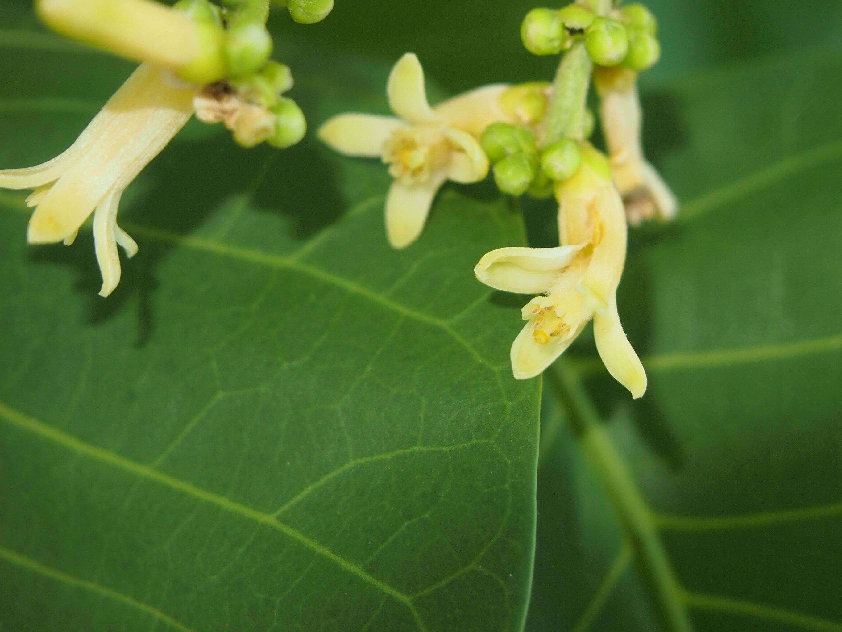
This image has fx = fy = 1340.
* **the spot at 586,519 range from camera:** 92 mm
* **dist the spot at 316,175 to the flower petal at 114,153:** 21 mm
* **depth of the cluster of green buds at 595,34:** 69 mm
* **the green stem at 595,1 compared to the spot at 815,238, nearer:** The green stem at 595,1
* **the spot at 316,175 depth estimate:** 86 mm
* **the curved flower tube at 572,279 depth (from camera):** 71 mm
* **the flower petal at 114,153 camera depth:** 67 mm
